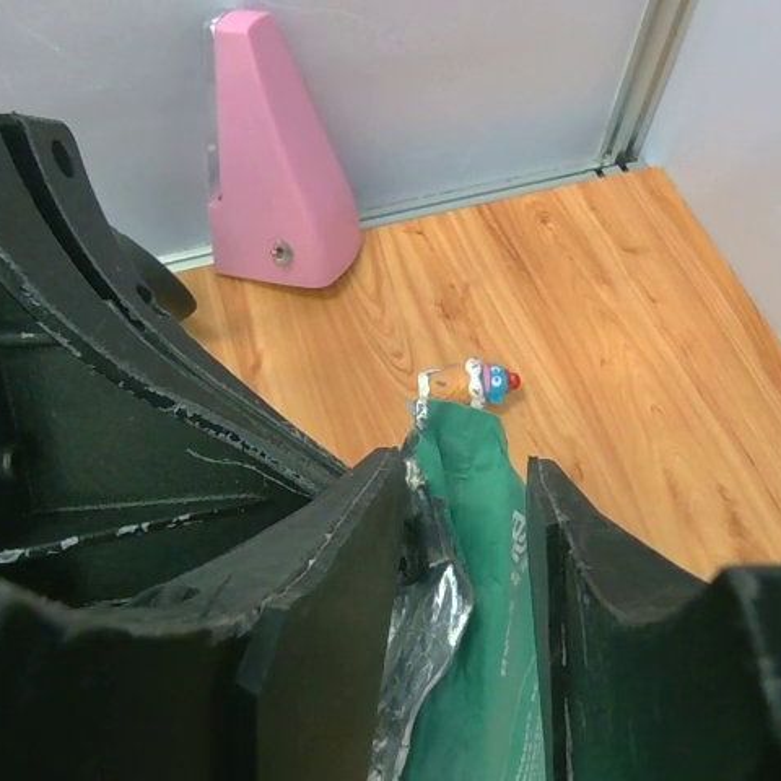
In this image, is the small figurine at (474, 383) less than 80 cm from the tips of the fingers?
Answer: Yes
